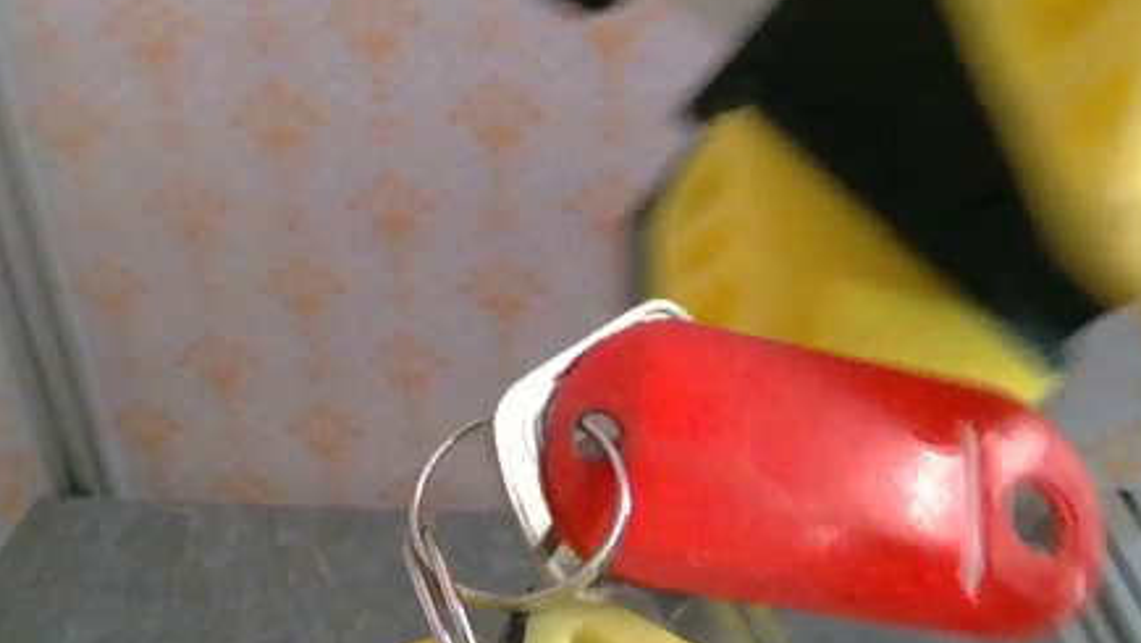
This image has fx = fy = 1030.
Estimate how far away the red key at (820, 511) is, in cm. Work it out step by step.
Real size ≈ 2.2 cm
Opposite edges: (805, 608), (846, 359)
Size in the image = √((846 - 805)² + (608 - 359)²) = 252 px
Depth = focal length × real size / size in the image = 1030 × 2.2 / 252 = 9.0 cm
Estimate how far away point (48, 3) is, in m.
0.639
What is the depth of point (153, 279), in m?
0.731
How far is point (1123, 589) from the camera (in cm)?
64.4
